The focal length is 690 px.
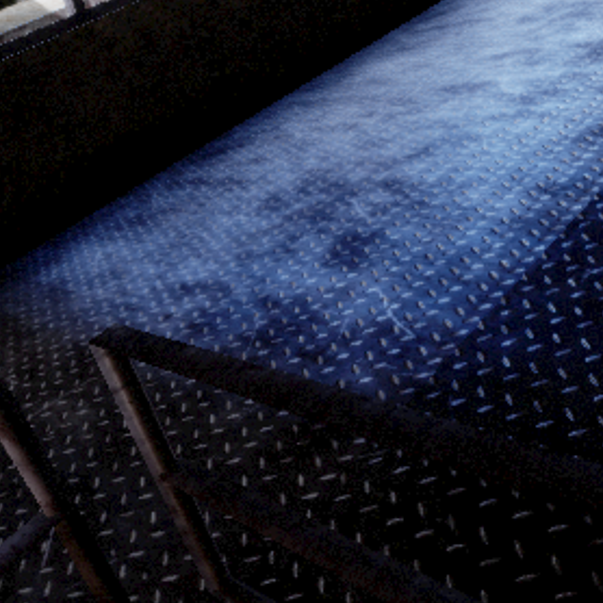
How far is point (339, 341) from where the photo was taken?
80.4 inches

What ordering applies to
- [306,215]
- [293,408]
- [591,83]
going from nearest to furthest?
[293,408]
[306,215]
[591,83]

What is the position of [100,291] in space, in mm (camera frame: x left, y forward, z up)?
(852, 2816, 38)

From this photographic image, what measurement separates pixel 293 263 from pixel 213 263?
0.37 meters

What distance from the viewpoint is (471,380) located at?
1.75m

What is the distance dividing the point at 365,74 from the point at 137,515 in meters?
3.73

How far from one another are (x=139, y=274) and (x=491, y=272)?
4.65ft

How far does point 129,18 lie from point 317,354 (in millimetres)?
2695

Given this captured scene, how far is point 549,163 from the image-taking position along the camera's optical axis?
270 centimetres

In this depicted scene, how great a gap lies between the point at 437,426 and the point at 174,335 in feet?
5.81

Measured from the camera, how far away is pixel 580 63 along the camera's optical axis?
359cm

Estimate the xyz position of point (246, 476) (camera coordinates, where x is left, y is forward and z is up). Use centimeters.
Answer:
(14, 165, -42)

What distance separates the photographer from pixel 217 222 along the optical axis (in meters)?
3.13

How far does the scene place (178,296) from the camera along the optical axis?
8.47 feet

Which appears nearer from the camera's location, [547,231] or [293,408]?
[293,408]

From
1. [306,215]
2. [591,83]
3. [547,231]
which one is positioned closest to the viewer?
[547,231]

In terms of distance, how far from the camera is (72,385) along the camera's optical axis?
222 centimetres

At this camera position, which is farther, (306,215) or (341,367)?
(306,215)

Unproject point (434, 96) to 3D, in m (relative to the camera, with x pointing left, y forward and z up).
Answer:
(-0.67, 3.82, 1.07)

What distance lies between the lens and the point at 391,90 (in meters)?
4.17

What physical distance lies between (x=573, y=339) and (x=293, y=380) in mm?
1223

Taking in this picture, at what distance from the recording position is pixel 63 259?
10.8ft
